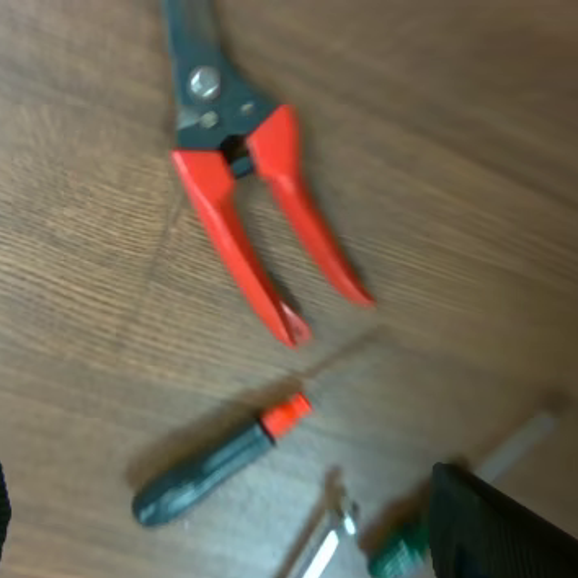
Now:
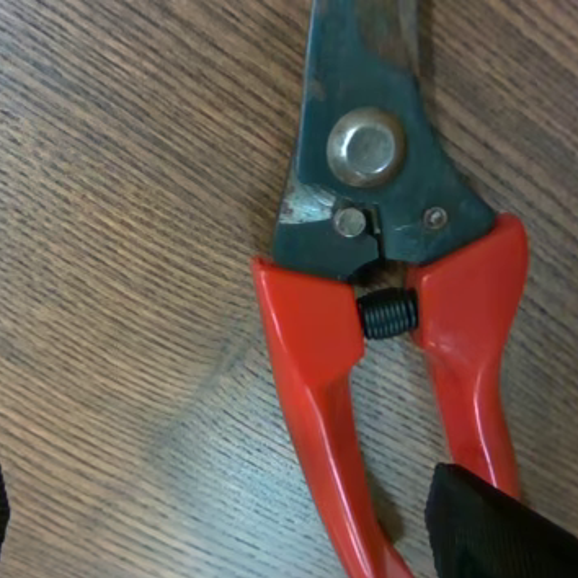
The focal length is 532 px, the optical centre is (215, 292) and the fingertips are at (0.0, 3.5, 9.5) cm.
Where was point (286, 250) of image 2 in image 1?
[183, 141]
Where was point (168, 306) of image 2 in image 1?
[134, 193]
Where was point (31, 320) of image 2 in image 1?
[63, 218]
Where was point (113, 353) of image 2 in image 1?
[110, 227]
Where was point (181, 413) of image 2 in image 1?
[154, 256]
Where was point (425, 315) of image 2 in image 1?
[257, 159]
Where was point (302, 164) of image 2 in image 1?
[179, 96]
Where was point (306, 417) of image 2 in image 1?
[213, 222]
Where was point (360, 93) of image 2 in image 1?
[196, 59]
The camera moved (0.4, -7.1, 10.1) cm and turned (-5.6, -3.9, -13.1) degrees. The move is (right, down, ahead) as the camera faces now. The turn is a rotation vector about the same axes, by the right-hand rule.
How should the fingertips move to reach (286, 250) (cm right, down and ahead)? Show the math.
Same point in image 1: (183, 141)
Lens distortion: small
With the camera's turn undone = (183, 141) rotated by (5.6, 3.9, 13.1) degrees = (261, 84)
Disparity in y = 84 - 250 = -166 px
Pixels from centre = 84 - 292 = -208 px
Depth = (focal length * move down - pixels from centre * move ahead) / disparity = (532 * (-7.1) - (-208) * 10.1) / (-166) = (-3777.2 - (-2100.8)) / (-166) = -1676.4 / (-166) = 10.1 cm
Right of the camera = (x - centre x) * depth / focal length = (286 - 215) * 10.1 / 532 = 1.3 cm
Down from the camera = (y - centre y) * depth / focal length = (250 - 292) * 10.1 / 532 = -0.8 cm
From the fingertips = (right, down, depth) - fingertips = (1.3, -0.8, 10.1) - (0.0, 3.5, 9.5) = (1.3, -4.3, 0.6) cm
If I closed now, would that point be between the fingertips? no
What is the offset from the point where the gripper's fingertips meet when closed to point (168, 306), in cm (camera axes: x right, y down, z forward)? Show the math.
Same point in image 1: (134, 193)
Lens distortion: small
With the camera's turn undone = (134, 193) rotated by (5.6, 3.9, 13.1) degrees = (200, 127)
Disparity in y = 127 - 306 = -179 px
Pixels from centre = 127 - 292 = -165 px
Depth = (focal length * move down - pixels from centre * move ahead) / disparity = (532 * (-7.1) - (-165) * 10.1) / (-179) = (-3777.2 - (-1666.5)) / (-179) = -2110.7 / (-179) = 11.8 cm
Right of the camera = (x - centre x) * depth / focal length = (168 - 215) * 11.8 / 532 = -1.0 cm
Down from the camera = (y - centre y) * depth / focal length = (306 - 292) * 11.8 / 532 = 0.3 cm
From the fingertips = (right, down, depth) - fingertips = (-1.0, 0.3, 11.8) - (0.0, 3.5, 9.5) = (-1.0, -3.2, 2.3) cm
If I closed now, would that point be between the fingertips? no
